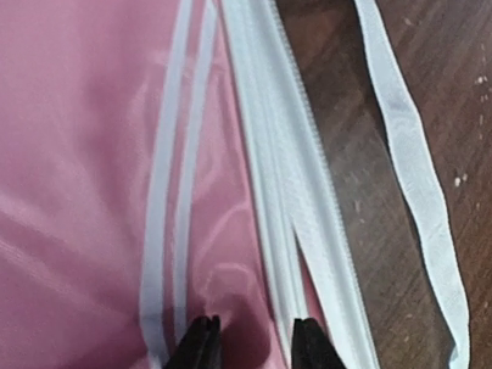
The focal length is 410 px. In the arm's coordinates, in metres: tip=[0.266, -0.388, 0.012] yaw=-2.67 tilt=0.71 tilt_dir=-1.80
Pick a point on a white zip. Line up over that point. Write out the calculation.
White zip: pixel (296, 202)
Going straight down, the gripper lands at: (246, 329)
Gap right in the picture ≈ 0.015 m
Gap up in the picture ≈ 0.034 m
Picture right, in the arm's axes = (cos(yaw), sin(yaw)) = (cos(-2.67), sin(-2.67)) = (-0.891, -0.454)
Picture up, in the arm's axes = (-sin(yaw), cos(yaw)) = (0.454, -0.891)
Move = gap right × picture right + gap up × picture up = 0.015 × (-0.891, -0.454) + 0.034 × (0.454, -0.891) = (0.002, -0.037) m
Goal = tip + move = (0.266, -0.388) + (0.002, -0.037) = (0.268, -0.425) m
Length of the move = √(0.002² + (-0.037)²) = 0.037 m
Already lined up (within 0.02 m)? 0.037 ≥ 0.02, so no
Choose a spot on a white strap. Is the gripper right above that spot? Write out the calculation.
White strap: pixel (409, 154)
Going straight down, the gripper lands at: (246, 329)
Gap right in the picture ≈ 0.065 m
Gap up in the picture ≈ 0.046 m
Picture right, in the arm's axes = (cos(yaw), sin(yaw)) = (cos(-2.67), sin(-2.67)) = (-0.891, -0.454)
Picture up, in the arm's axes = (-sin(yaw), cos(yaw)) = (0.454, -0.891)
Move = gap right × picture right + gap up × picture up = 0.065 × (-0.891, -0.454) + 0.046 × (0.454, -0.891) = (-0.037, -0.070) m
Goal = tip + move = (0.266, -0.388) + (-0.037, -0.070) = (0.229, -0.458) m
Length of the move = √((-0.037)² + (-0.070)²) = 0.079 m
Lined up (within 0.02 m)? 0.079 ≥ 0.02, so no
